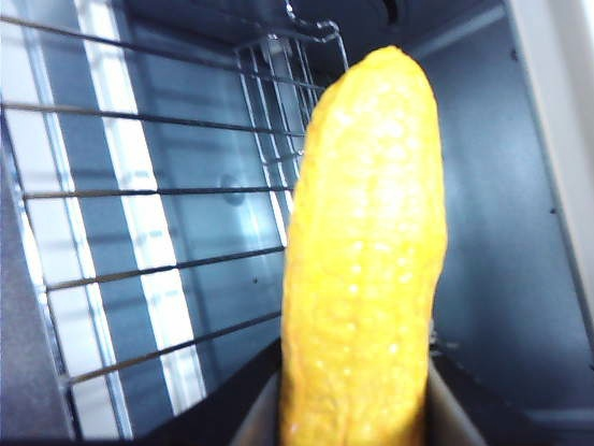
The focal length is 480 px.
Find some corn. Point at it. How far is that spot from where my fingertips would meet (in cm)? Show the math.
Where the fingertips would meet: pixel (351, 349), depth ≈ 13.4 cm
Corn: pixel (365, 270), depth ≈ 9.6 cm
Forward = object depth - fingertip depth = 9.6 - 13.4 = -3.8 cm
Right of the fingertips ≈ 0.3 cm
Down from the fingertips ≈ -2.3 cm
Distance = √(forward² + right² + down²) = √((-3.8)² + 0.3² + (-2.3)²) = 4.5 cm
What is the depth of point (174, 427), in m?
0.084
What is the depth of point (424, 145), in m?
0.102
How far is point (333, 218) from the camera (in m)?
0.097
